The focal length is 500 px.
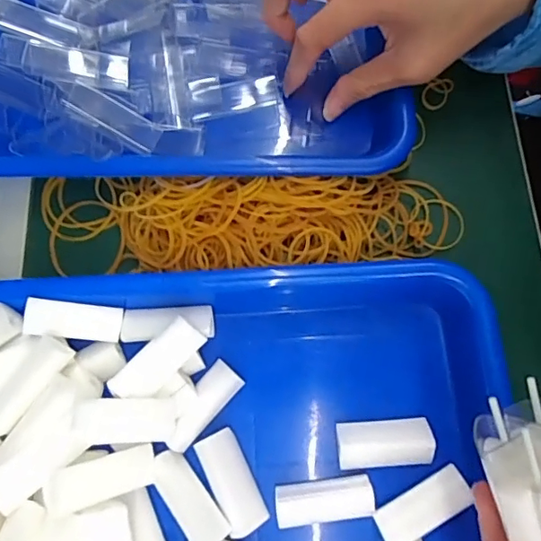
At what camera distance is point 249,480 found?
0.256 meters

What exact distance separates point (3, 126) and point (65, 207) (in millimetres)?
59

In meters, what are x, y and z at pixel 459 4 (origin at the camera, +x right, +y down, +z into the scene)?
(0.092, -0.130, 0.234)

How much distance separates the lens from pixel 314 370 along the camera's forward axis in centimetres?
27.4

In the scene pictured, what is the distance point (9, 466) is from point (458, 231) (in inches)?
10.05

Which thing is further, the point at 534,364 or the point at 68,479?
the point at 534,364

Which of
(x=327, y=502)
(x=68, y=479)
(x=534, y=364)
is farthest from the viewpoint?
(x=534, y=364)

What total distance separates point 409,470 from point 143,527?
12.8 centimetres

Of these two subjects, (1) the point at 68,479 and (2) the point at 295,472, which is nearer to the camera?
(1) the point at 68,479

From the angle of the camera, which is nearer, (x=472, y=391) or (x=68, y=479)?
(x=68, y=479)

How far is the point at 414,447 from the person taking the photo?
0.807ft

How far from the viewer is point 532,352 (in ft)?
0.929

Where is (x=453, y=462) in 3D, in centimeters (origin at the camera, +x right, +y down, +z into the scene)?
(8.8, 9.1, 25.2)

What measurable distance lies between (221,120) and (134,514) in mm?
214

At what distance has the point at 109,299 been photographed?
258mm

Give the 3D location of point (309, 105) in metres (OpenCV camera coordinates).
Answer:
(0.024, -0.104, 0.307)

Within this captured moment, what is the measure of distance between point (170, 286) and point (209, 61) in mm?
143

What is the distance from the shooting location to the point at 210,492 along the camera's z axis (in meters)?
0.252

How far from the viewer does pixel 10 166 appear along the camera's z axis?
0.272 meters

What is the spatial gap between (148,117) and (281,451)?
0.203 m

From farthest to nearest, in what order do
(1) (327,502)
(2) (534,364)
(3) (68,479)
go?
(2) (534,364)
(1) (327,502)
(3) (68,479)

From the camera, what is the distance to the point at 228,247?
271 mm

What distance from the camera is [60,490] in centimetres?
22.2
